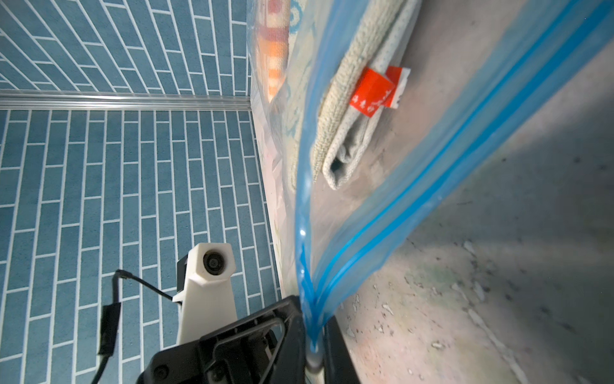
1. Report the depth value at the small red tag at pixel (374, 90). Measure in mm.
90 mm
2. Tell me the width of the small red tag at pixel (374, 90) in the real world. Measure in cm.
1.4 cm
